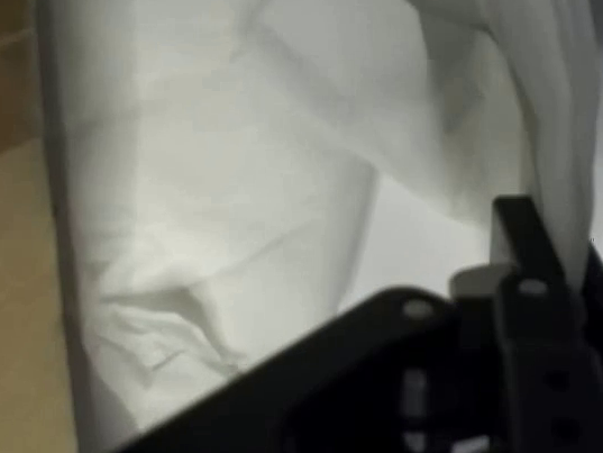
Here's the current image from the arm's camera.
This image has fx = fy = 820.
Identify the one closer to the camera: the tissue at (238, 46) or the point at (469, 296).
Closer: the point at (469, 296)
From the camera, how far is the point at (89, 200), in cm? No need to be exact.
The depth is 18 cm.
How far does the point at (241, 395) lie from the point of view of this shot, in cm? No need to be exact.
Somewhere near 10 cm.
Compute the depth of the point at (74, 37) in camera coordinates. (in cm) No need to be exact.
Its depth is about 16 cm.
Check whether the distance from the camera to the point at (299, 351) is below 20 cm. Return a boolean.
true
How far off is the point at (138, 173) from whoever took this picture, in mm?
Roughly 177 mm from the viewpoint.
